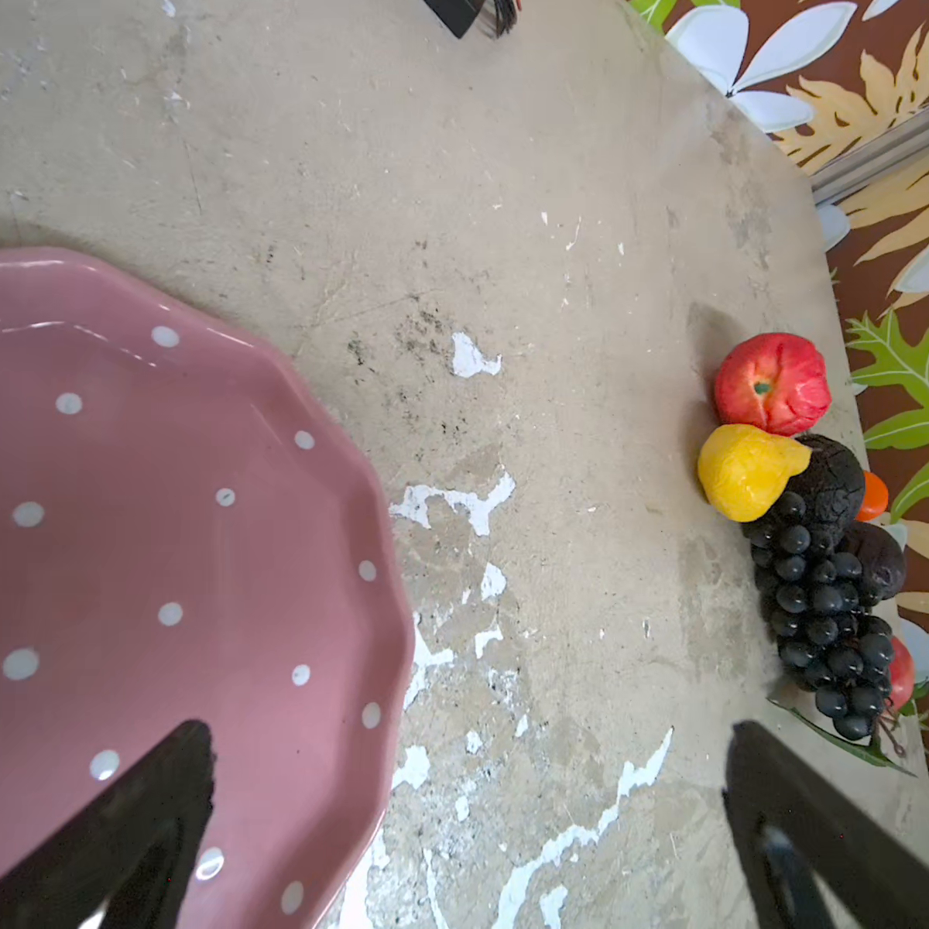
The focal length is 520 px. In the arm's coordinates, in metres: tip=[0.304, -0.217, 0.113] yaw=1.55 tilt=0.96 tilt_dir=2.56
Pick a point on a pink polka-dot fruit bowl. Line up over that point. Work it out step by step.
Pink polka-dot fruit bowl: pixel (63, 520)
Going straight down, the gripper lands at: (285, 700)
Error right in the picture: about -0.067 m
Error up in the picture: about 0.047 m
Picture right, in the arm's axes = (cos(yaw), sin(yaw)) = (cos(1.55), sin(1.55)) = (0.021, 1.000)
Picture up, in the arm's axes = (-sin(yaw), cos(yaw)) = (-1.000, 0.021)
Move = error right * picture right + error up * picture up = -0.067 * (0.021, 1.000) + 0.047 * (-1.000, 0.021) = (-0.048, -0.066) m
New position = tip + move = (0.304, -0.217) + (-0.048, -0.066) = (0.256, -0.283) m
Distance to move = sqrt((-0.048)^2 + (-0.066)^2) = 0.082 m
Lined up before moving (within 0.02 m)? 0.082 >= 0.02, so no
